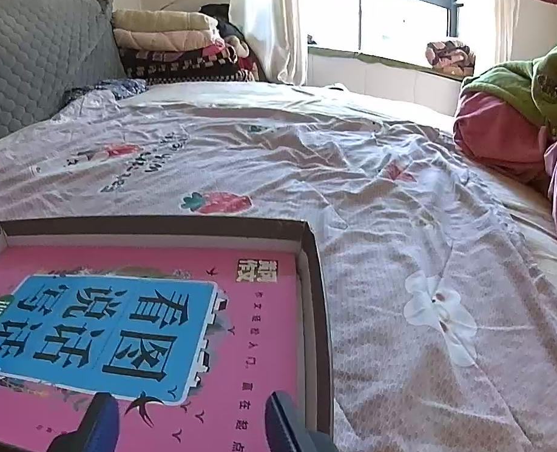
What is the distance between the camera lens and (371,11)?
9.568ft

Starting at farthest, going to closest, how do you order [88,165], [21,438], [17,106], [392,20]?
[392,20], [17,106], [88,165], [21,438]

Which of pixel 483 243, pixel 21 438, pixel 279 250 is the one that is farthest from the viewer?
pixel 483 243

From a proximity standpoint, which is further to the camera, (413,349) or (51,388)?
(413,349)

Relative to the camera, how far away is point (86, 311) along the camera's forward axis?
0.749 feet

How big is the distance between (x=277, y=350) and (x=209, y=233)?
13.6cm

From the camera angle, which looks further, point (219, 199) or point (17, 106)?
point (17, 106)

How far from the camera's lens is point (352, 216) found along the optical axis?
1.331 feet

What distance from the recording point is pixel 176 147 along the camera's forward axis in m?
0.580

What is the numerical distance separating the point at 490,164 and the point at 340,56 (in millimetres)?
2200

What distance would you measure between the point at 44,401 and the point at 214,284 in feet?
0.478

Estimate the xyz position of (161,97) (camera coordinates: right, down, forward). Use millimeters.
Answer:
(-370, -452, 1181)

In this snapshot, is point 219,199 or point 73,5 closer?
point 219,199

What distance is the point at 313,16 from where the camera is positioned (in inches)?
115.72

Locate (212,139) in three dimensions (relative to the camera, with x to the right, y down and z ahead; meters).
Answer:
(-0.108, -0.153, 0.630)

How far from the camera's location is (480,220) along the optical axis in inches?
16.13

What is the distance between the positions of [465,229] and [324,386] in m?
0.323

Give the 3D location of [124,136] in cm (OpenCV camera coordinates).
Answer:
(-27.7, -17.8, 64.5)

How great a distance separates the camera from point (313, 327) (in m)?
0.210

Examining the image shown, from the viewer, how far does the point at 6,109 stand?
34.67 inches

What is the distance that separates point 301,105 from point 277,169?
0.674 meters

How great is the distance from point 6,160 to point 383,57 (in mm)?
2673

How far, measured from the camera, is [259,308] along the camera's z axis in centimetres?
24.6
